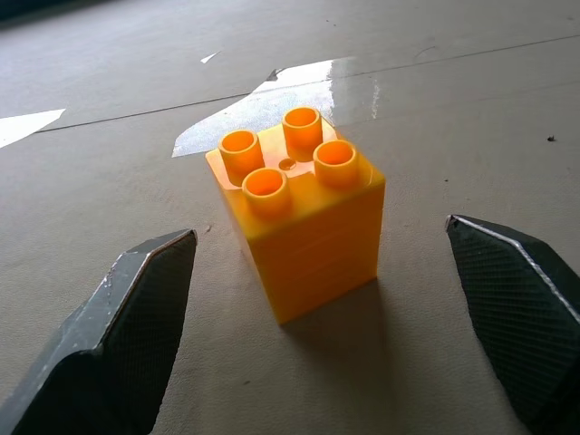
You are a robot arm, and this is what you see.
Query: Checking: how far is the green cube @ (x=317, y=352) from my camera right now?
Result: green cube not found
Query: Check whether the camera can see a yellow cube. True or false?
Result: true
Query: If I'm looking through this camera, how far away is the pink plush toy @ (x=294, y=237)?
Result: no pink plush toy in view
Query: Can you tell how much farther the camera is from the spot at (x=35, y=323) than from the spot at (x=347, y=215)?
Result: approx. 3 centimetres
